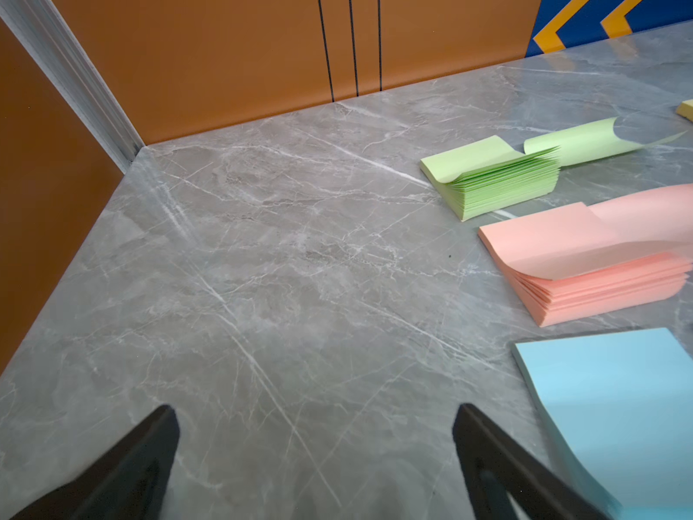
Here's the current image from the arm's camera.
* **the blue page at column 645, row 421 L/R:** Right.
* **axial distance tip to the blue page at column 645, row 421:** 0.023 m.
